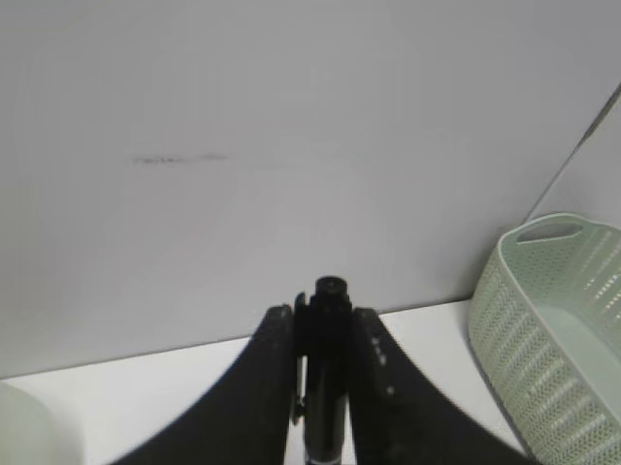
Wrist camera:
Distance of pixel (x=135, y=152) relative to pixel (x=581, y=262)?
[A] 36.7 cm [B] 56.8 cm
A
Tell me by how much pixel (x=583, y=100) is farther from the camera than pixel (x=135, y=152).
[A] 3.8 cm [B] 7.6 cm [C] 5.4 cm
B
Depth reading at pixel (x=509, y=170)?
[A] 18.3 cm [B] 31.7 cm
B
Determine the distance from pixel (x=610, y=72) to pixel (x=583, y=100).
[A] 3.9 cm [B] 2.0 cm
B
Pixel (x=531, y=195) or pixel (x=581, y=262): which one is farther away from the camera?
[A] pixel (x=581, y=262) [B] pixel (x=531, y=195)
A
